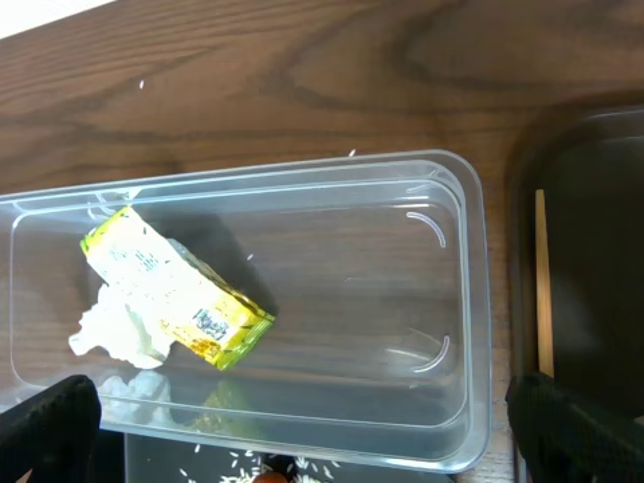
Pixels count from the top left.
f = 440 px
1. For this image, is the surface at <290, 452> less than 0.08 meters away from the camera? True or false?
false
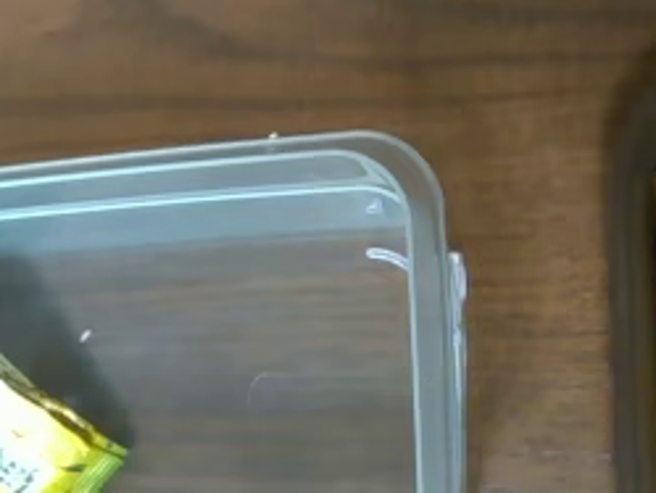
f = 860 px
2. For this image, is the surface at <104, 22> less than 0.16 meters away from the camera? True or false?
false
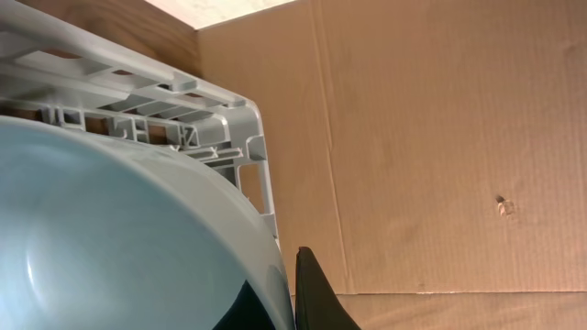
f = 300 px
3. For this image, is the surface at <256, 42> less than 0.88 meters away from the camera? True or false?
true
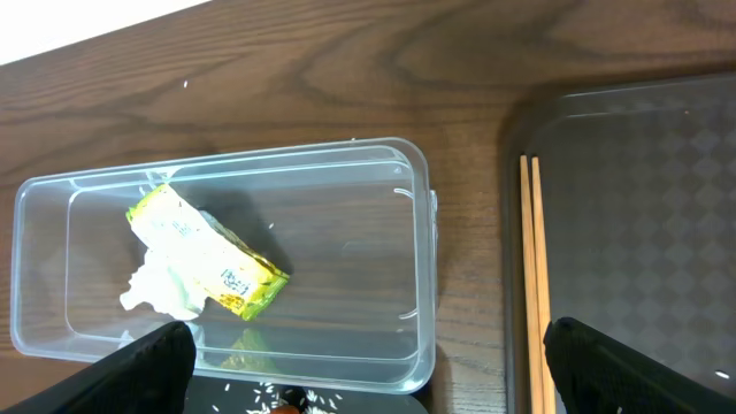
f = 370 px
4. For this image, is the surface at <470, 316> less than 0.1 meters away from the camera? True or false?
false
